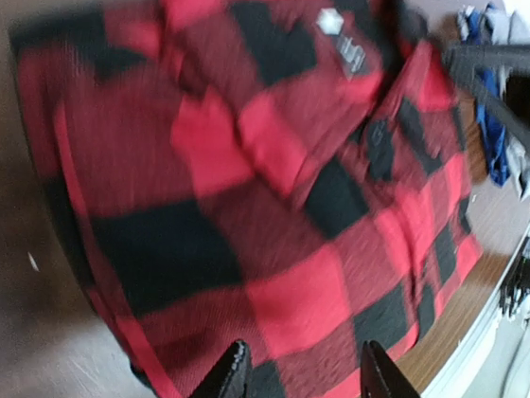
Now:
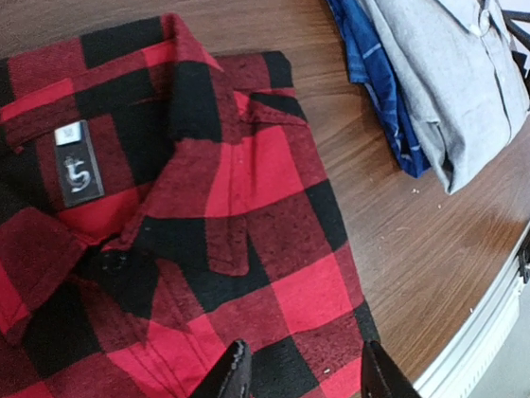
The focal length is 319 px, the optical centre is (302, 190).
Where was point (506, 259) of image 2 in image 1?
[492, 292]
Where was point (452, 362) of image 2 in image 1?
[439, 388]
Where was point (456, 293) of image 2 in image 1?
[452, 325]
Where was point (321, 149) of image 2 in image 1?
hidden
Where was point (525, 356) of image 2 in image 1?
[492, 380]
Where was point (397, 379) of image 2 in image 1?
on the gripper
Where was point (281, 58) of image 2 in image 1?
hidden
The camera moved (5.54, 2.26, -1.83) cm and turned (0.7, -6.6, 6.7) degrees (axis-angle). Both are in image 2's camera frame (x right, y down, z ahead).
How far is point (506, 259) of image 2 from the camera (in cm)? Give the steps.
Same point in image 1: (492, 292)
Lens distortion: too large to triangulate
Depth by eye ~ 39.3 cm
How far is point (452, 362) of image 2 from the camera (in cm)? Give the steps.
Same point in image 1: (439, 388)
Lens distortion: too large to triangulate
Depth by eye ~ 30.8 cm
